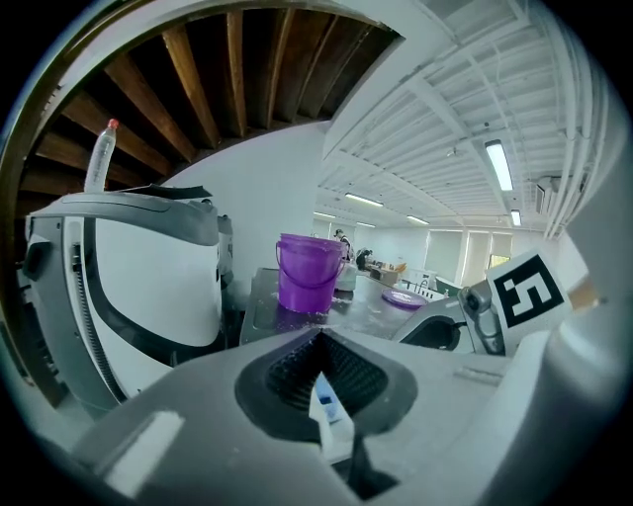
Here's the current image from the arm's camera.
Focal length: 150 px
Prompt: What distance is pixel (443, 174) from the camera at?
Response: ~2.03 m

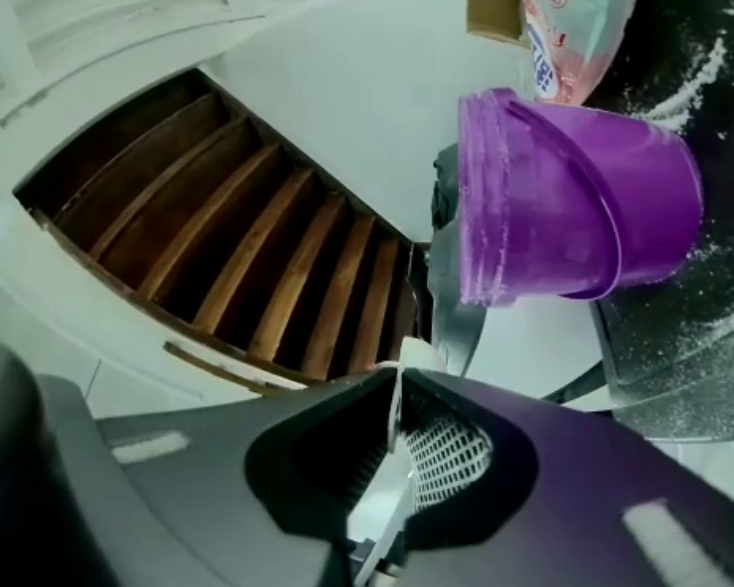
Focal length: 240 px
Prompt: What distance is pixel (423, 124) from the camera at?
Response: ~1.09 m

